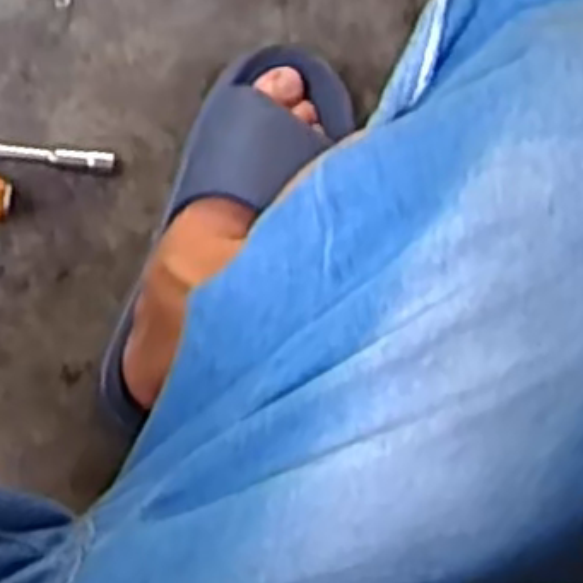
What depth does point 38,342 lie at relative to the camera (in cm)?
72.9

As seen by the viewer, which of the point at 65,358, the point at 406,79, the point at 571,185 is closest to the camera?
the point at 571,185

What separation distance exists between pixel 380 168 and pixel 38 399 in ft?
1.380

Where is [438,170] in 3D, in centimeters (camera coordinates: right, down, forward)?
(4.6, -3.9, 35.8)

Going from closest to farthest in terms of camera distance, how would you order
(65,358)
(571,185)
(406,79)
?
(571,185), (406,79), (65,358)

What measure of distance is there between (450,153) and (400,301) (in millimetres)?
51

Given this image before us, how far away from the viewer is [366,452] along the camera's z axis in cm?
36.8

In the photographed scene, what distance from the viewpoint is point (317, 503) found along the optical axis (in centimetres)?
38.0

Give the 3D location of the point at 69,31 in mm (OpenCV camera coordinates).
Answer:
(-152, -178, 750)

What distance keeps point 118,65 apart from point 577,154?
49.6 cm

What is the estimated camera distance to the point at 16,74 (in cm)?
74.1

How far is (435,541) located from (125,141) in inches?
18.08

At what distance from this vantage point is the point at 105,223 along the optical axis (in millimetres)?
747

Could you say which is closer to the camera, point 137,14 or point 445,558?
point 445,558

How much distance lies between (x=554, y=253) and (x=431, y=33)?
11.5cm

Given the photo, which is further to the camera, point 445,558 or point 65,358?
point 65,358

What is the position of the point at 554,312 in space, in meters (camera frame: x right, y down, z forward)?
(0.077, 0.006, 0.336)

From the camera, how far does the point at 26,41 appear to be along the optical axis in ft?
2.442

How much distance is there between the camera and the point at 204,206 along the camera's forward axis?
0.680 metres

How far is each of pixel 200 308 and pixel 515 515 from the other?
0.147 meters

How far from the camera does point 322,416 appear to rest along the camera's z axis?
38.8 cm

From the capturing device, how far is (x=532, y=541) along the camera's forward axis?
38.4 centimetres
